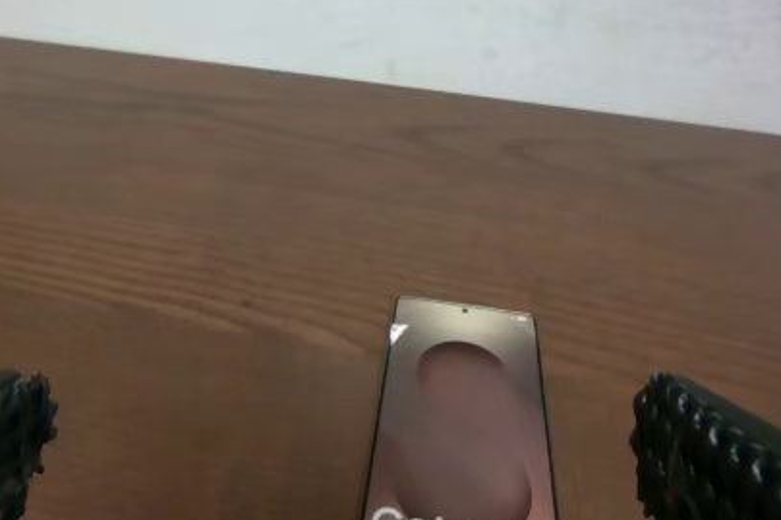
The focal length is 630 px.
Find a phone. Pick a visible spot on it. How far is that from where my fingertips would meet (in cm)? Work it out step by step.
Where the fingertips would meet: pixel (337, 409), depth ≈ 9.5 cm
Phone: pixel (461, 472), depth ≈ 25.6 cm
Ahead = object depth − fingertip depth = 25.6 − 9.5 = 16.1 cm
Right of the fingertips ≈ 4.9 cm
Down from the fingertips ≈ 8.3 cm
Total distance = √(ahead² + right² + down²) = √(16.1² + 4.9² + 8.3²) = 18.8 cm
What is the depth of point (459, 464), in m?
0.26
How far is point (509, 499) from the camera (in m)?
0.25
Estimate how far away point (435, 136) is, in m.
0.53
